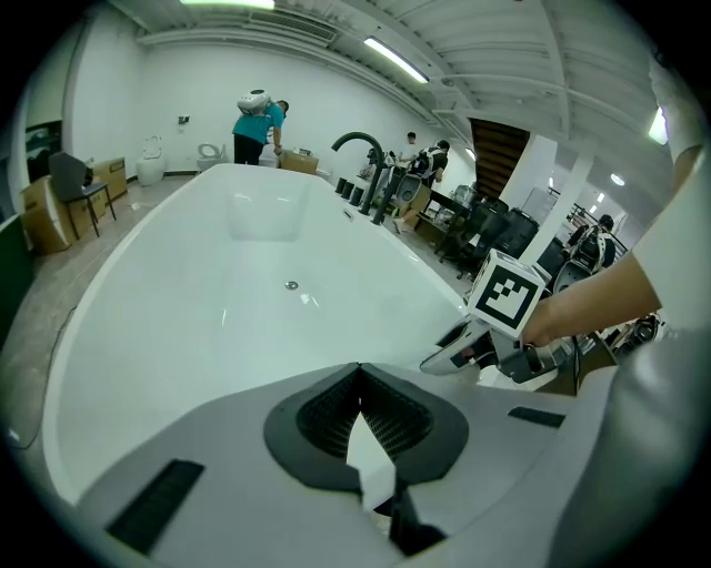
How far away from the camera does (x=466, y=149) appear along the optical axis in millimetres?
3519

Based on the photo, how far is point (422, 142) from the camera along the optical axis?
332.9cm

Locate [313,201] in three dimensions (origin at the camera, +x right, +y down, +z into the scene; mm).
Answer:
(-278, -539, 1016)

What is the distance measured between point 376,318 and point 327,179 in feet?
10.19

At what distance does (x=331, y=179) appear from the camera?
3197 millimetres

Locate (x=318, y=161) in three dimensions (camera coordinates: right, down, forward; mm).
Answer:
(-613, -1969, 2316)

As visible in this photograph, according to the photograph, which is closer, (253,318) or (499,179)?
(253,318)

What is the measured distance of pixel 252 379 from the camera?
45.5 centimetres

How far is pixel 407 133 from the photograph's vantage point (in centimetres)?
305.6

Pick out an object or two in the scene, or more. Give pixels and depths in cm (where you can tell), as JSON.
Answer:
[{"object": "tub", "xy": [221, 298], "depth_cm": 61.7}, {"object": "dark arched faucet", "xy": [379, 160], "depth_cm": 53.1}, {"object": "teal shirt", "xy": [257, 121]}]

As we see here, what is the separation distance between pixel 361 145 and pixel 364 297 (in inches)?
148.14

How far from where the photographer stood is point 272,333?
610 millimetres

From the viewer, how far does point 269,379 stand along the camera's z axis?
0.48 meters

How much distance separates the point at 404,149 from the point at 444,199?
2.27m

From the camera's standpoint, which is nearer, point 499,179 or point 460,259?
point 460,259

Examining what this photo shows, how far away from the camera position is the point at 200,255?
71.9 centimetres

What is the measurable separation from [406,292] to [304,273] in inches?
25.31

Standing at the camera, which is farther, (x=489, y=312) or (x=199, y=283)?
(x=199, y=283)
